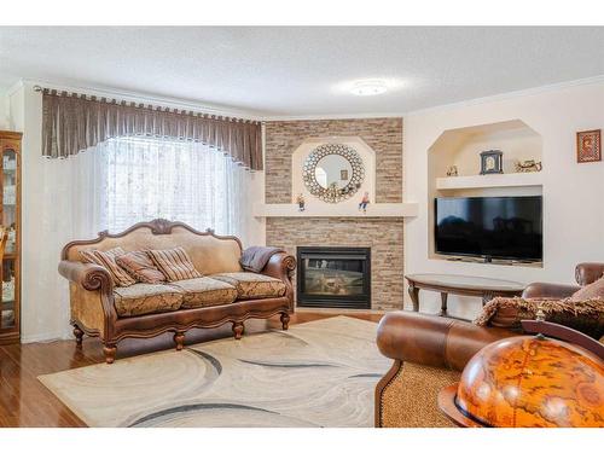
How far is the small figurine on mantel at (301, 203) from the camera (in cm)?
581.4
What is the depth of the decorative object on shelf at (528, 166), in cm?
489.1
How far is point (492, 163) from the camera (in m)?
5.182
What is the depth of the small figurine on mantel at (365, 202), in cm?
567.6
